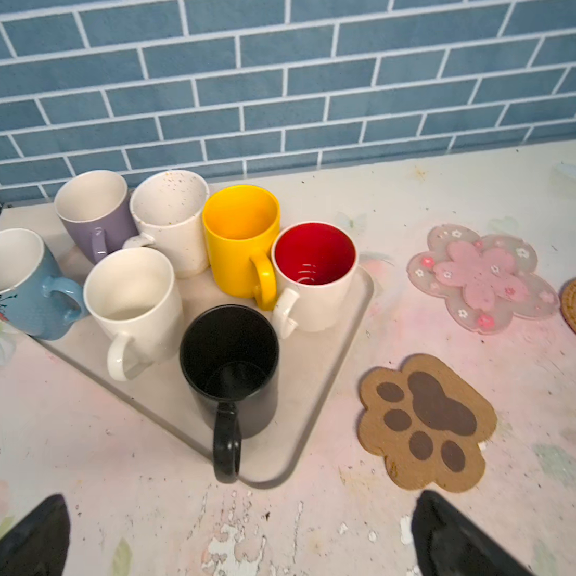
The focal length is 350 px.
Prompt: What advance is still needed to bring the fingertips level with the tray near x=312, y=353?
1: 11.8 cm
2: 8.1 cm
3: 25.0 cm
4: 17.2 cm
Response: 3

Prompt: The tray sideways from the fingers: how far?
1: left by 7.8 cm
2: right by 7.8 cm
Response: 2

Prompt: How far ahead of the fingertips, along the gripper's axis, is the paw-print coaster near x=426, y=422?
1: 4.4 cm
2: 18.3 cm
3: 2.1 cm
4: 8.9 cm
Response: 2

Prompt: Tell me if the paw-print coaster near x=426, y=422 is further right than the fingers.
1: No
2: Yes
Response: 2

Prompt: the black cup less than 50 cm from the end effector fingertips
1: Yes
2: No
Response: 1

